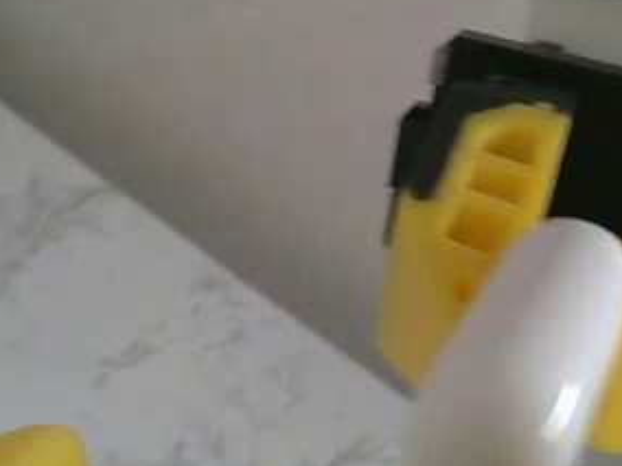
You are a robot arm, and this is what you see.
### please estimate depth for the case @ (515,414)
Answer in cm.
10.1 cm

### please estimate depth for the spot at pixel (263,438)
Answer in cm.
62.0 cm

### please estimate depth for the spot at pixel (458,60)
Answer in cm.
19.5 cm

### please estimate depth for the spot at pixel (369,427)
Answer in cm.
69.2 cm

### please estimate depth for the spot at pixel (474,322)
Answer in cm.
11.4 cm

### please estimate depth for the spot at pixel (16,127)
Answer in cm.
74.5 cm

